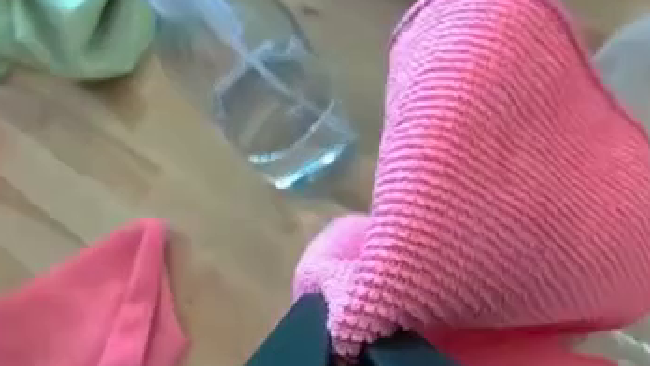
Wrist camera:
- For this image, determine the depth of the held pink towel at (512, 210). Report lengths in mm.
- 105 mm.
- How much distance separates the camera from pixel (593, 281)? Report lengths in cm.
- 11 cm.
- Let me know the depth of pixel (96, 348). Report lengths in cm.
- 43 cm.
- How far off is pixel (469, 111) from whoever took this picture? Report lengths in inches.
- 4 in.
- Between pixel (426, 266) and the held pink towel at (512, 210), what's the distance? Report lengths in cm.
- 2 cm.
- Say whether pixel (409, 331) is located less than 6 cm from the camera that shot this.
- No.
